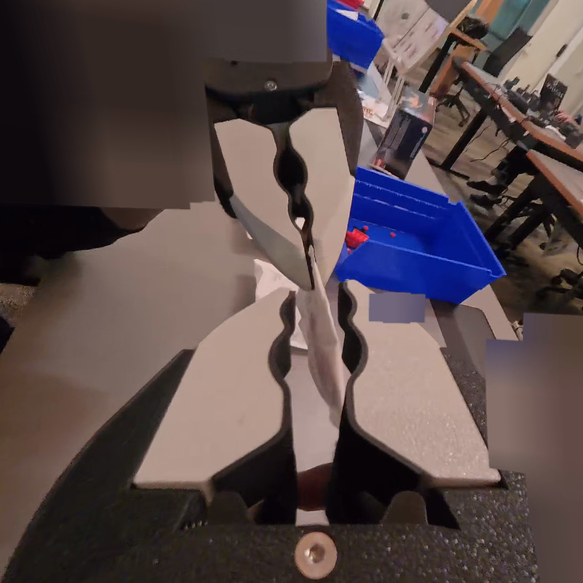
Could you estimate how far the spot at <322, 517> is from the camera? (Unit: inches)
Maybe 13.0 inches.
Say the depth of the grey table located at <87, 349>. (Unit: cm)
It's 37.2 centimetres away.
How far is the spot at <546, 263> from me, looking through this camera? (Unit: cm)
About 269.5 centimetres.
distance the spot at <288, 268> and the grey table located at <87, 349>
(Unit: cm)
Close to 30.1 centimetres.
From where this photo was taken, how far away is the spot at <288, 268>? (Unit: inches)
Maybe 6.4 inches.
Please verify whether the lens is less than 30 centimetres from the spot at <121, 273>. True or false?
False.
